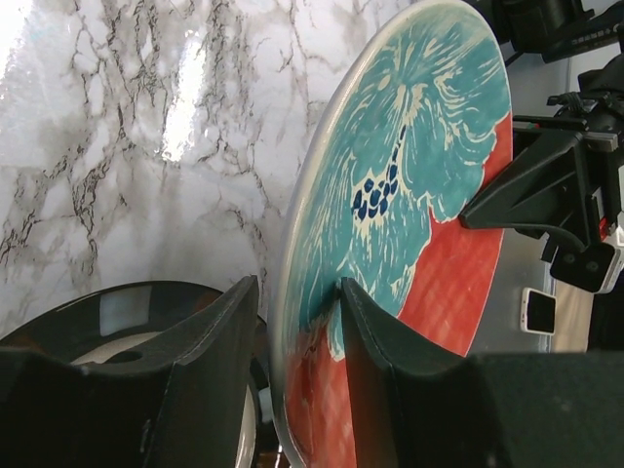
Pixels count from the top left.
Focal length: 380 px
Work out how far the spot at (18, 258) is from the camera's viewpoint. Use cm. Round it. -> The camera is 20cm from the spot at (18, 258).
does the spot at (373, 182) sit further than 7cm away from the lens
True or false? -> true
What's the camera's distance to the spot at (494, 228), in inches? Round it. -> About 10in.
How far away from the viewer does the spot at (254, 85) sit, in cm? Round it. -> 30cm from the camera.
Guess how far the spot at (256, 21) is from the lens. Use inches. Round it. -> Its depth is about 12in.
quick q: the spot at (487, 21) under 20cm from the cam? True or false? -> false
